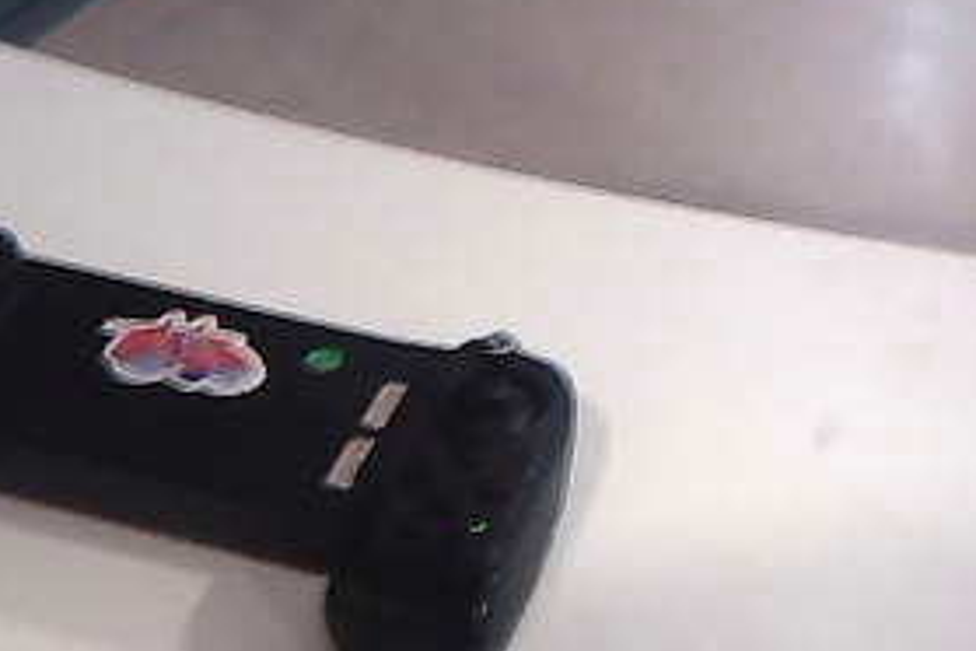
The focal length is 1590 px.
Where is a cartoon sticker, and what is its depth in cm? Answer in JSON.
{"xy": [194, 355], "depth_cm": 44.3}
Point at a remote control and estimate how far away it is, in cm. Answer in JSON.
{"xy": [397, 467], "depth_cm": 39.4}
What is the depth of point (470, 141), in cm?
204.4
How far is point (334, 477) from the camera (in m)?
0.406
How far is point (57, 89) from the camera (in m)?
0.617
